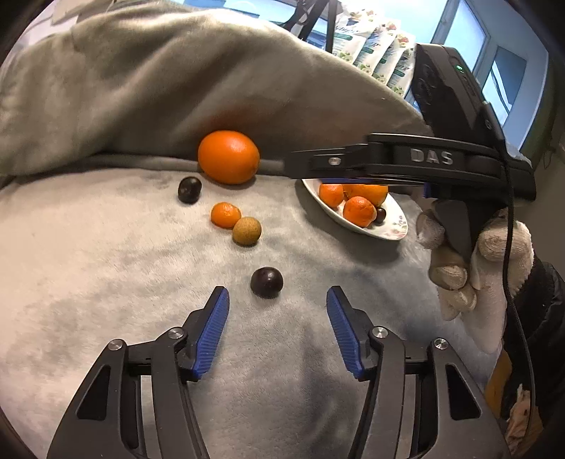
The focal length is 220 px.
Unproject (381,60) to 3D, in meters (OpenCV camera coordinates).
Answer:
(0.256, -0.433, 0.365)

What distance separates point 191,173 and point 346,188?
214 millimetres

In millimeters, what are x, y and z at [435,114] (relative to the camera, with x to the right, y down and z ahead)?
(118, -90, 112)

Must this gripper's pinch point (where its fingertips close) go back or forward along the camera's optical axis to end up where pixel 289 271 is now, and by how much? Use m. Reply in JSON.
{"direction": "forward", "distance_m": 0.062}

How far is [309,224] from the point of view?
249 mm

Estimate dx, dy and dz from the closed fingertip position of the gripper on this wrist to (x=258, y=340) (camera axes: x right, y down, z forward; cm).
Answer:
(-1.4, 4.0, 0.9)

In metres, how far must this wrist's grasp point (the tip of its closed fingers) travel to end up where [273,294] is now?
0.04

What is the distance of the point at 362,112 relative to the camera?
273mm

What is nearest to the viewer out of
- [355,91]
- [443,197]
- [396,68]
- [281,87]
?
[443,197]

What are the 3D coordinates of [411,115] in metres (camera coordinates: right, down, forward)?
(0.240, -0.216, 0.296)

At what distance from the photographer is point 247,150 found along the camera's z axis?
227 millimetres

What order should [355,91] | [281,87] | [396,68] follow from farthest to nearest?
[396,68] > [355,91] > [281,87]

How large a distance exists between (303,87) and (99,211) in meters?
0.26

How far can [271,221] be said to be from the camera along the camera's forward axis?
23.1cm

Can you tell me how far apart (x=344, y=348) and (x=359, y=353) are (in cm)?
1.5

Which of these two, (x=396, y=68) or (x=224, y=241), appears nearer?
(x=224, y=241)

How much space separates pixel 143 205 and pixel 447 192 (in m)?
0.25

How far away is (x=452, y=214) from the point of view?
105mm

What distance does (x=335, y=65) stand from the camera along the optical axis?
0.21 metres

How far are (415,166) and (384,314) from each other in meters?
0.16

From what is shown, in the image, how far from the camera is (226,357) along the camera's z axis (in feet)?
0.40

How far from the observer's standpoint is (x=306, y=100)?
0.23 metres

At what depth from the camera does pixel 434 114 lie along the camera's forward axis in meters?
0.11

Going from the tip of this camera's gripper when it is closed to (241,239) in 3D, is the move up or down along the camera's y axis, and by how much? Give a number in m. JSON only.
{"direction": "up", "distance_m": 0.030}

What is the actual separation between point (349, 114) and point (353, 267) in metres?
0.22

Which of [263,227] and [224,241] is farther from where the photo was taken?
[263,227]

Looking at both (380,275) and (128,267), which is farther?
(380,275)
